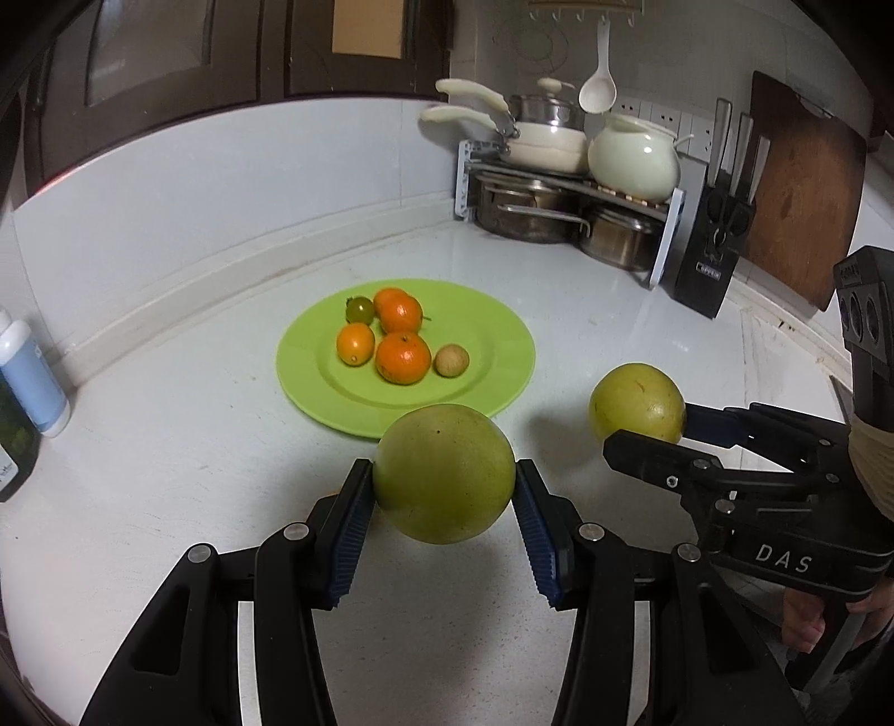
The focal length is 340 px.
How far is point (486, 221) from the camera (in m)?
0.58
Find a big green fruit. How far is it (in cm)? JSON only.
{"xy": [445, 472], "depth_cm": 9.6}
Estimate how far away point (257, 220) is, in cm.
37.7
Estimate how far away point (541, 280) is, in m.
0.44
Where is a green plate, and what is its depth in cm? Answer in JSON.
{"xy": [492, 358], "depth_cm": 28.8}
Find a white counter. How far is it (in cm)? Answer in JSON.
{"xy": [168, 475], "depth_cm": 18.8}
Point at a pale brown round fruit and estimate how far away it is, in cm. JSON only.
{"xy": [451, 361], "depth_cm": 26.3}
